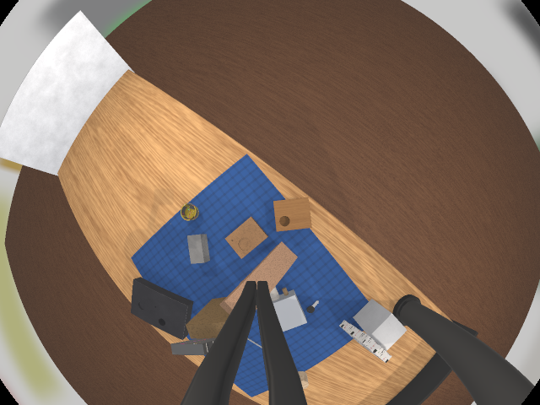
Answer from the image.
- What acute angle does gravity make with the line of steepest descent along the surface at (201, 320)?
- ~1°
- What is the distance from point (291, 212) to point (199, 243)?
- ~215 mm
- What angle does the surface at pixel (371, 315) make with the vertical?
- ~0°
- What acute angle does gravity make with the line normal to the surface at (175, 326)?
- ~0°
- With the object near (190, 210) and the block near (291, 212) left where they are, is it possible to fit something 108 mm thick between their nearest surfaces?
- yes
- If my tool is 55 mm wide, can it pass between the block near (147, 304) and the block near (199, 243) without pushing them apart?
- yes
